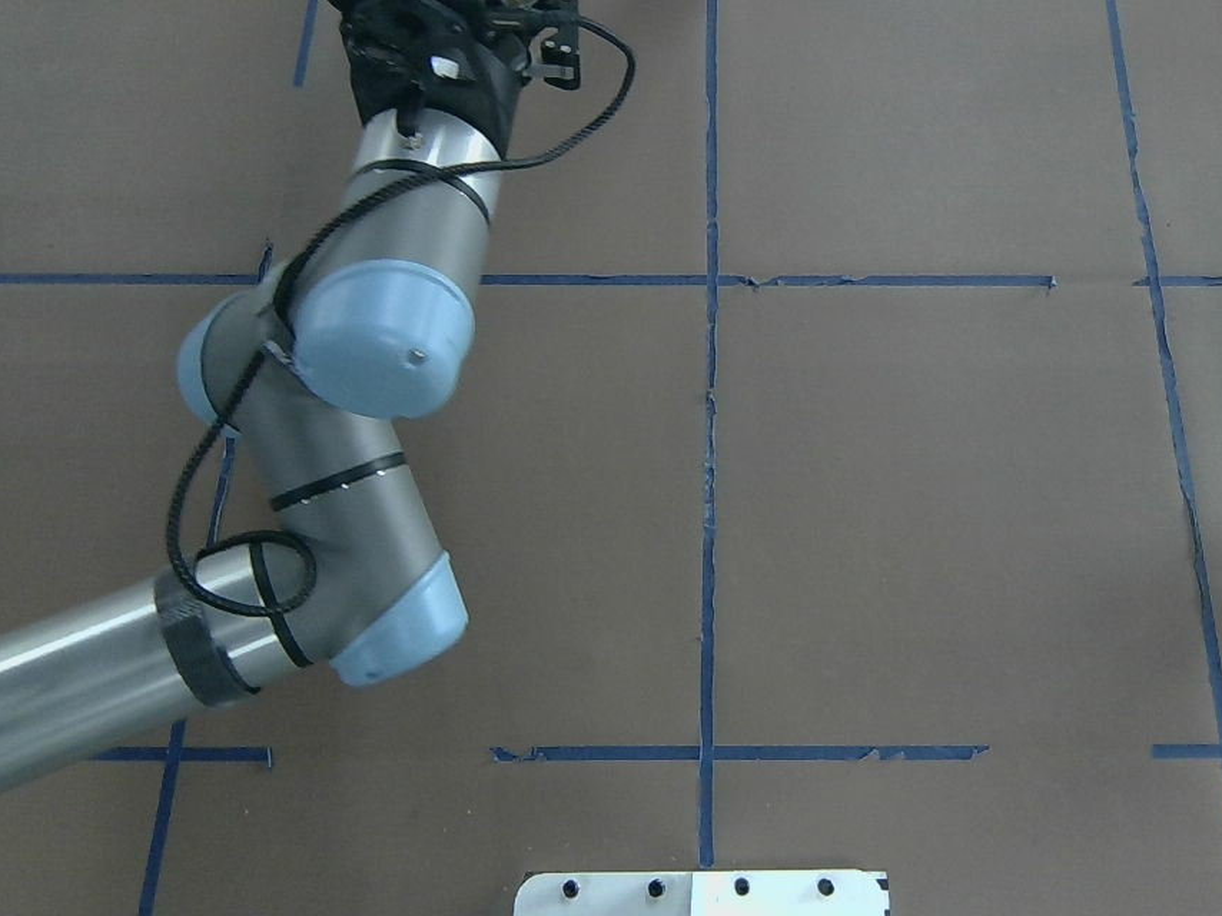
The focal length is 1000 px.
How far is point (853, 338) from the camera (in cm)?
87.8
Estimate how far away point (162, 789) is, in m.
0.741
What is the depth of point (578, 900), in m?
0.707
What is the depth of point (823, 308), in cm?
88.8
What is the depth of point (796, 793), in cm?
74.3
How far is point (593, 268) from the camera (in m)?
0.900
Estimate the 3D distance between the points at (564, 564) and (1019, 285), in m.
0.467
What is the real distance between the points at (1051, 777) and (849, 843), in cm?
16.0
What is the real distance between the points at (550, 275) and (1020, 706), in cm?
53.5
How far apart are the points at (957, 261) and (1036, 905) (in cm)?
52.2
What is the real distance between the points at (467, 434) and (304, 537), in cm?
32.2
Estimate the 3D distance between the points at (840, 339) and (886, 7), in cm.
37.2
